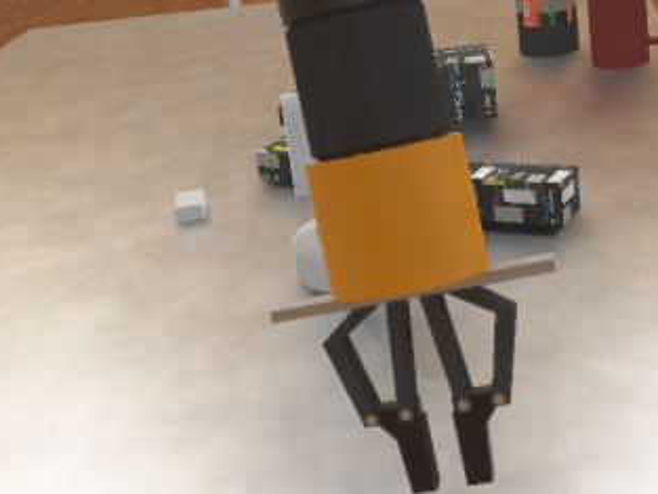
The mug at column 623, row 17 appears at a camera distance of 4.9 feet.
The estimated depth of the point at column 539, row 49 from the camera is 5.3 feet.
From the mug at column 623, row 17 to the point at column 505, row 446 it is 2.8 feet.
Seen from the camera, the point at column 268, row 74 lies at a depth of 5.6 feet.
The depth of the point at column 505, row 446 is 2.5 feet.
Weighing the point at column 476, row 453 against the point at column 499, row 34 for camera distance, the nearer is the point at column 476, row 453.
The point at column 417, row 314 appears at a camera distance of 3.1 feet.
